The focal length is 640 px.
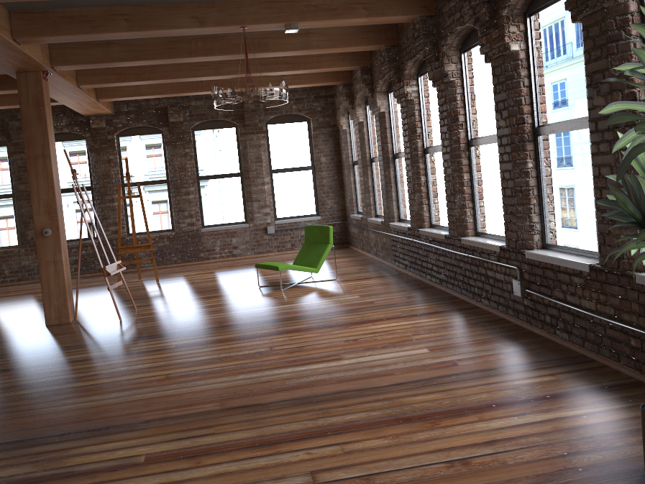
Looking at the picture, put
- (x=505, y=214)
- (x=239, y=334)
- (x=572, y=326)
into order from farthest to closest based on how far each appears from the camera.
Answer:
(x=239, y=334)
(x=505, y=214)
(x=572, y=326)

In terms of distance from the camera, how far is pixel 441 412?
12.8 feet

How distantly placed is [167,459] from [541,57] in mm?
4144

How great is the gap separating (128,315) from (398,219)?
4.23m

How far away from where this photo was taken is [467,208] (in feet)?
22.7

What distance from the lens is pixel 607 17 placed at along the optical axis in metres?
4.00

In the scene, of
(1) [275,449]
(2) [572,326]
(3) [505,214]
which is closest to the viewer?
(1) [275,449]

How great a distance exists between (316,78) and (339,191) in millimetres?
2868

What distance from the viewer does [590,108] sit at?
4.31m

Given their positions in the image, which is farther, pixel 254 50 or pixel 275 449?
pixel 254 50

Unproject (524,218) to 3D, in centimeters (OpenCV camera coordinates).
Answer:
(175, -20, 553)

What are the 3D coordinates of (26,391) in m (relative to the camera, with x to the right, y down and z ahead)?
(-2.38, 1.20, 5.18)

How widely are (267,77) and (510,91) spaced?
237 centimetres

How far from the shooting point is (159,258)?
41.7ft

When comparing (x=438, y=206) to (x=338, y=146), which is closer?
(x=438, y=206)

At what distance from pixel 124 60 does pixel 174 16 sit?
164 cm

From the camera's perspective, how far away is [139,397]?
4.76 m

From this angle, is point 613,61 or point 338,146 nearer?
point 613,61

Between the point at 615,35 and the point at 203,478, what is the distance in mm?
3589

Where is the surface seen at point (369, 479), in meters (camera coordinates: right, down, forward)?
(0.23, 1.15, 3.17)

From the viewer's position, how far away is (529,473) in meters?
3.07

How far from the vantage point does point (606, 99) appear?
4.12m

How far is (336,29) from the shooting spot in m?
8.09
